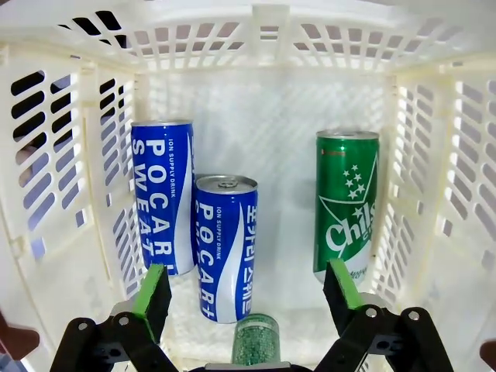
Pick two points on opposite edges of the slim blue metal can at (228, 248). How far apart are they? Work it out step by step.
True size ~ 4.6 cm
Endpoints: (197, 247), (254, 250)
Apparent size = sqrt((254 - 197)**2 + (250 - 247)**2) = 57 px
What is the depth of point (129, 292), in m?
0.22
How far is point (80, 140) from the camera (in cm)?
15.7
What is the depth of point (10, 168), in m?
0.10
